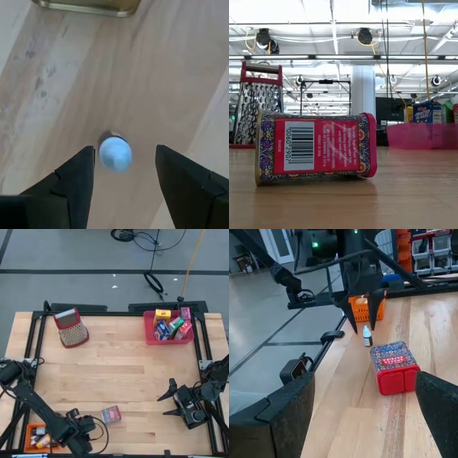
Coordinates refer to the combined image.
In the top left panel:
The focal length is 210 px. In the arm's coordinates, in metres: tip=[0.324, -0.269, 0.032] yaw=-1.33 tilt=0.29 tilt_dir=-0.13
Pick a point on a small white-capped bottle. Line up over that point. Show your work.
Small white-capped bottle: pixel (115, 153)
Where the gripper would land: (122, 150)
Offset right in the picture: about -0.004 m
Offset up in the picture: about -0.002 m
Picture right, in the arm's axes = (cos(yaw), sin(yaw)) = (cos(-1.33), sin(-1.33)) = (0.238, -0.971)
Picture up, in the arm's axes = (-sin(yaw), cos(yaw)) = (0.971, 0.238)
Move = offset right * picture right + offset up * picture up = -0.004 * (0.238, -0.971) + (-0.002) * (0.971, 0.238) = (-0.003, 0.003) m
New position = tip + move = (0.324, -0.269) + (-0.003, 0.003) = (0.321, -0.266) m
Distance to move = sqrt((-0.003)^2 + 0.003^2) = 0.004 m
Lined up to begin with (within 0.02 m)? 0.004 < 0.02, so yes
